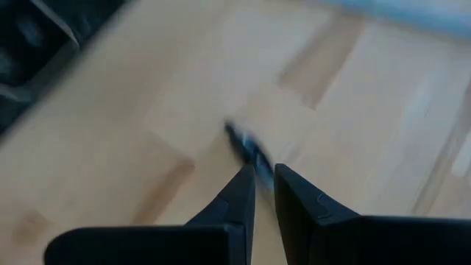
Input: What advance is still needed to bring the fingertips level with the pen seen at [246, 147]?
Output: 30 millimetres
